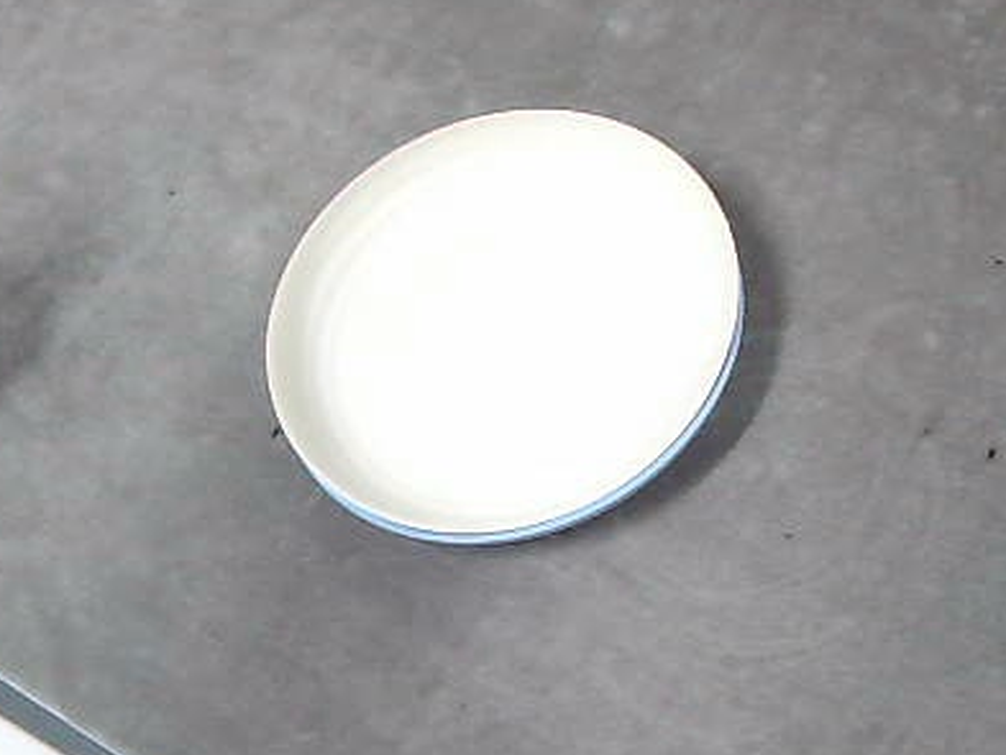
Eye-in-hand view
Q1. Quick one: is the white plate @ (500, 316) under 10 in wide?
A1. Yep.

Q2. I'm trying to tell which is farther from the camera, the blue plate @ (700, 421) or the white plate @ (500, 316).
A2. The white plate.

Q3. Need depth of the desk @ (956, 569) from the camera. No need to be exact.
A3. 16 in.

